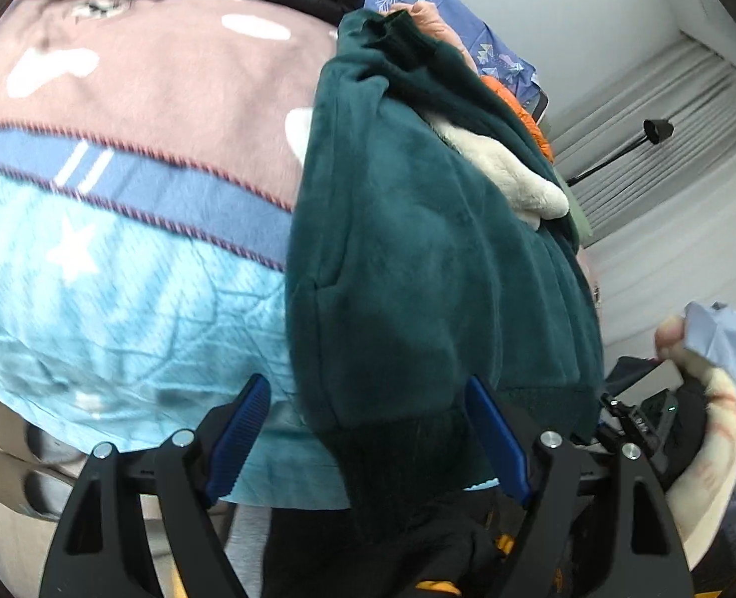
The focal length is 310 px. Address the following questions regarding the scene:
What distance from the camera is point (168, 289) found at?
0.085 m

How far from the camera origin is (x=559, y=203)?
30.3 centimetres

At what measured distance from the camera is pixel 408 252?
0.137 meters

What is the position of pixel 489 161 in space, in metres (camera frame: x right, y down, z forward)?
(0.123, -0.138, 0.272)

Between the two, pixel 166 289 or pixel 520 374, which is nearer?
pixel 166 289

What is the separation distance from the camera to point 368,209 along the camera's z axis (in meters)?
0.132

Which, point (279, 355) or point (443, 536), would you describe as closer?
point (279, 355)

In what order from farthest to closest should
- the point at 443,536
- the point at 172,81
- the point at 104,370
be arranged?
1. the point at 443,536
2. the point at 172,81
3. the point at 104,370

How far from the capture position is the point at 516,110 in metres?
0.477

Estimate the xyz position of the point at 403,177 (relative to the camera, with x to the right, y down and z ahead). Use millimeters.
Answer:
(21, -70, 167)

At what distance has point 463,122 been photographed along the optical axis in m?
0.273

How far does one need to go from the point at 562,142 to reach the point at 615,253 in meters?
0.823

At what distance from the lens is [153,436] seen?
0.085 m

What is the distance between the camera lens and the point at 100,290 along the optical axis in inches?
2.71

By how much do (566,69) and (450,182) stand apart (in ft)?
6.560

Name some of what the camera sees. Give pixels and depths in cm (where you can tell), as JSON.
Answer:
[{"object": "large dark-green fleece garment", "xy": [430, 277], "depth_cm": 13.9}, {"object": "pink spotted blanket", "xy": [140, 79]}, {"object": "light-blue quilt", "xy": [116, 302], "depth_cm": 7.3}, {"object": "lamp", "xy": [654, 130]}]

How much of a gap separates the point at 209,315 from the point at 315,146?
0.308 ft

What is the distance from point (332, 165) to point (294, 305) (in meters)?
0.069
